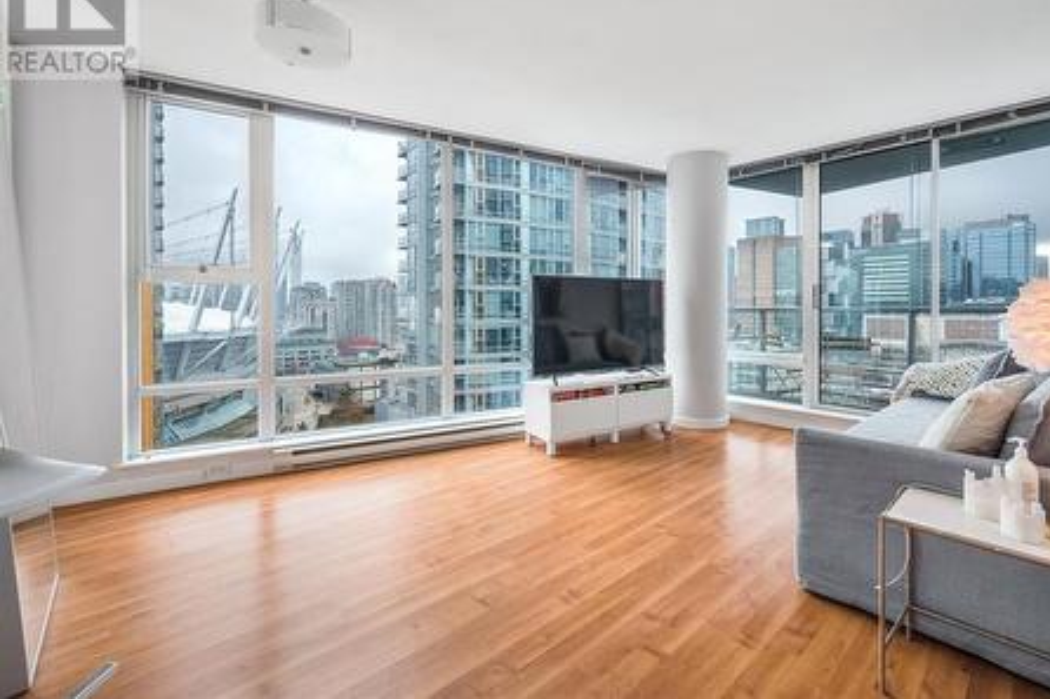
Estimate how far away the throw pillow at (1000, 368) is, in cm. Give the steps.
Endpoints: (975, 384), (1025, 369)
True span ~ 30.8 cm
Apparent span = sqrt((1025 - 975)**2 + (384 - 369)**2) = 52 px
Focal length ~ 490 px
Depth = focal length * true span / apparent span = 490 * 30.8 / 52 = 290.2 cm
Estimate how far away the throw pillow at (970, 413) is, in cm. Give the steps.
Endpoints: (920, 446), (1036, 376)
True span ~ 47.4 cm
Apparent span = sqrt((1036 - 920)**2 + (446 - 376)**2) = 135 px
Depth = focal length * true span / apparent span = 490 * 47.4 / 135 = 172.0 cm
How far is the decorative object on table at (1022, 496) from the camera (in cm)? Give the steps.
Endpoints: (1023, 438), (1022, 541)
True span ~ 28.4 cm
Apparent span = sqrt((1023 - 1022)**2 + (541 - 438)**2) = 103 px
Depth = focal length * true span / apparent span = 490 * 28.4 / 103 = 135.1 cm
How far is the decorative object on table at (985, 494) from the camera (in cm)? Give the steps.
Endpoints: (995, 465), (995, 522)
True span ~ 17.1 cm
Apparent span = 522 - 465 = 57 px
Depth = focal length * true span / apparent span = 490 * 17.1 / 57 = 147.0 cm
